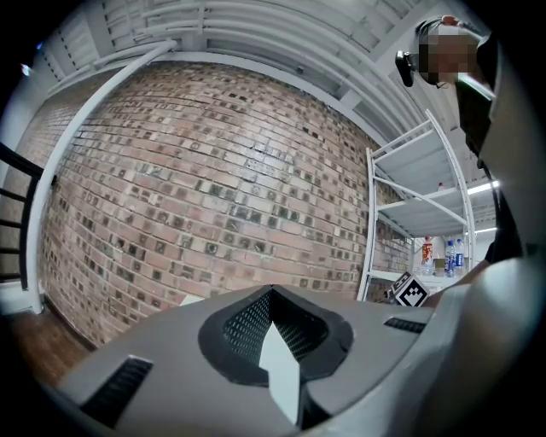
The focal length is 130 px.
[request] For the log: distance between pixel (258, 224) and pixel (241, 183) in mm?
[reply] 205 mm
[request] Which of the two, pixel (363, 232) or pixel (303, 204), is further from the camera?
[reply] Pixel (363, 232)
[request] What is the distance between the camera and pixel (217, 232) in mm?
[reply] 511 mm
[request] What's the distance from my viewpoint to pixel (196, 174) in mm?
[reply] 520 mm
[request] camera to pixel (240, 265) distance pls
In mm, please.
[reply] 516 mm
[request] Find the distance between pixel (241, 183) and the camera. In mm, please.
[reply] 579 mm
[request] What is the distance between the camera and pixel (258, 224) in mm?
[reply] 570 mm
